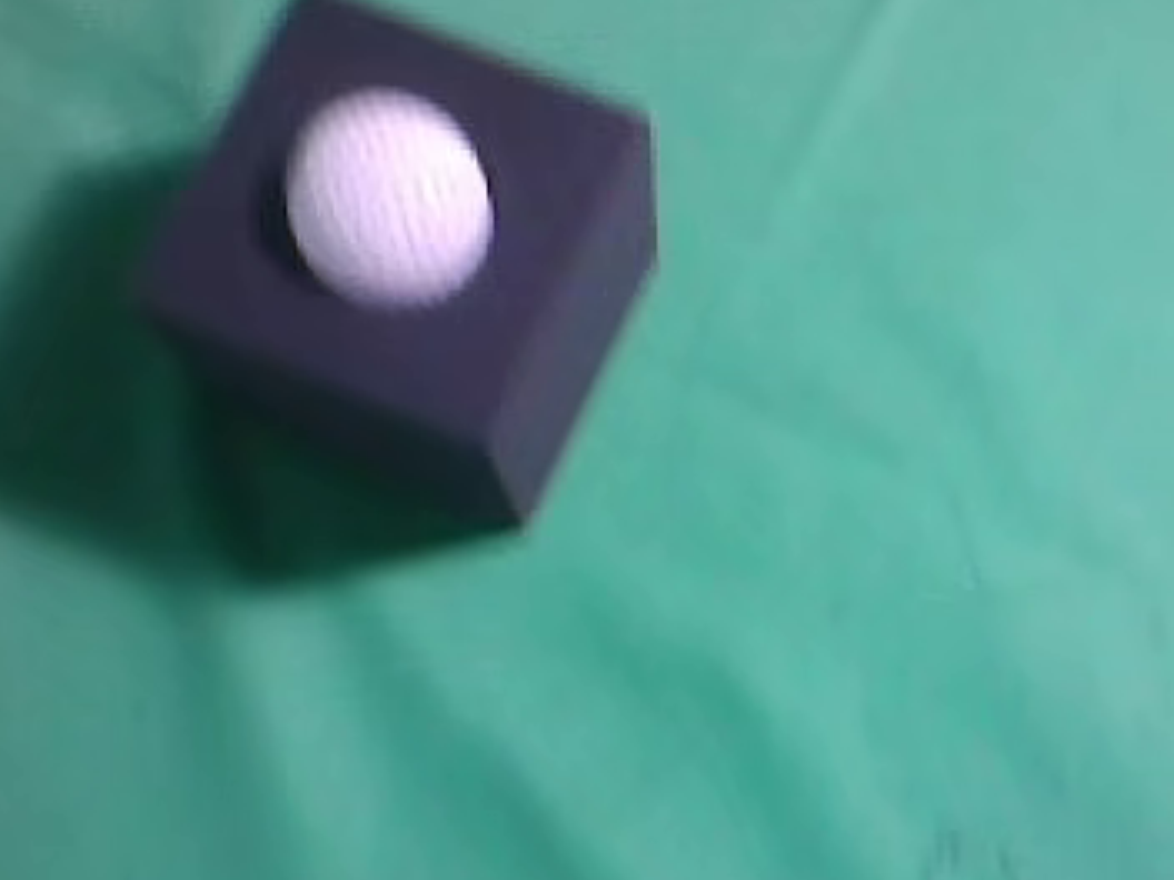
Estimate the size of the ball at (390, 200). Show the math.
True size ~ 4.5 cm
Opposite edges: (390, 91), (390, 308)
Apparent size = 308 - 91 = 217 px
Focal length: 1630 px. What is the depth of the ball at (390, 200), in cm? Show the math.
Depth = focal length * true size / apparent size = 1630 * 4.5 / 217 = 33.8 cm
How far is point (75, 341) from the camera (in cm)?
41.7
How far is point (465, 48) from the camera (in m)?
0.34
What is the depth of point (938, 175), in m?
0.43
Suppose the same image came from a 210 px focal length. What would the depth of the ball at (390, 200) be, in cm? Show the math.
Depth = focal length * true size / apparent size = 210 * 4.5 / 217 = 4.4 cm
